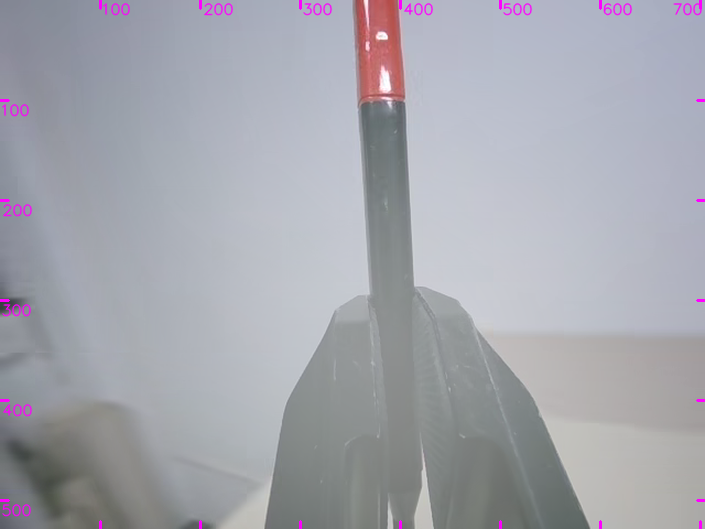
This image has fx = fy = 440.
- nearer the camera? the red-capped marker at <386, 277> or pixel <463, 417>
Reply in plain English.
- Out of the red-capped marker at <386, 277> and pixel <463, 417>, closest to the camera is pixel <463, 417>.
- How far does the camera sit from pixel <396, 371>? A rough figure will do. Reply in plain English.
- Relative to the camera, pixel <396, 371> sits at a depth of 0.09 m.
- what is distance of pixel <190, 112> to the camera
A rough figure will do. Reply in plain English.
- Pixel <190, 112> lies at roughly 0.77 m from the camera.
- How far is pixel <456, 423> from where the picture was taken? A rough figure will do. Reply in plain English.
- From the viewpoint of this photo, pixel <456, 423> is 0.06 m away.
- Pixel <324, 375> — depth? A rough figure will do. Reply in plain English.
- In this image, the depth of pixel <324, 375> is roughly 0.07 m.
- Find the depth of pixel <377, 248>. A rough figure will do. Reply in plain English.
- Relative to the camera, pixel <377, 248> sits at a depth of 0.09 m.
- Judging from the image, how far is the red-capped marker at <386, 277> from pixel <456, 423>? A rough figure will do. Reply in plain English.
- A string stretched from the red-capped marker at <386, 277> to pixel <456, 423> would measure 0.04 m.
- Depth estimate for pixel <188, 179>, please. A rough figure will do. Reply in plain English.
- Seen from the camera, pixel <188, 179> lies at a depth of 0.81 m.
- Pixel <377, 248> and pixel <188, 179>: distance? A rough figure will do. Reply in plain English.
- Between pixel <377, 248> and pixel <188, 179>, the distance is 0.80 m.
